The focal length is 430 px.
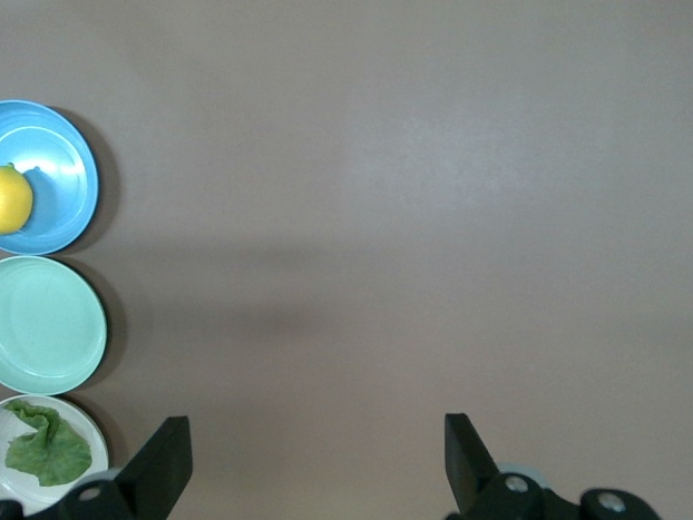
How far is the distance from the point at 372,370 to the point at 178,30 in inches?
20.04

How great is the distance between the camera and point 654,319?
562 mm

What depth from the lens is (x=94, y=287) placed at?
1.958ft

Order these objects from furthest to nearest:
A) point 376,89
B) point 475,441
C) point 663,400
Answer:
point 663,400 → point 376,89 → point 475,441

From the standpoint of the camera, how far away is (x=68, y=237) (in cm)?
56.6

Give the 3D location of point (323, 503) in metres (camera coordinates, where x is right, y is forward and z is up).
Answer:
(-0.033, 0.627, -0.359)

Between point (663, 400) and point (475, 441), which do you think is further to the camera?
point (663, 400)

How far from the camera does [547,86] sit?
527 millimetres

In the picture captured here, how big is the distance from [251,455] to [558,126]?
61.1 cm

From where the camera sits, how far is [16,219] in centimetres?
54.0

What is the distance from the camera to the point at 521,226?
1.818 feet

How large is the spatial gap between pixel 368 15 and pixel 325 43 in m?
0.062

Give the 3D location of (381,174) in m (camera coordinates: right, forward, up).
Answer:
(0.045, 0.554, 0.110)

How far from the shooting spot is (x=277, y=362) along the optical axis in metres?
0.599

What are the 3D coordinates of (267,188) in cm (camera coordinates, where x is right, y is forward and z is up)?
(-10.3, 56.5, 9.3)

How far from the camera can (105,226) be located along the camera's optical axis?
585mm

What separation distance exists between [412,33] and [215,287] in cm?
41.3

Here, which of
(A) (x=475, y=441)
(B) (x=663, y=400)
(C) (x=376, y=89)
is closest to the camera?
(A) (x=475, y=441)

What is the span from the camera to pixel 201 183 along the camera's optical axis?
56.9 centimetres

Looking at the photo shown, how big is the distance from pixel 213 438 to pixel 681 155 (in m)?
0.728

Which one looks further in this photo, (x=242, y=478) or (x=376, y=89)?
(x=242, y=478)

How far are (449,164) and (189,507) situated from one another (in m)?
0.622
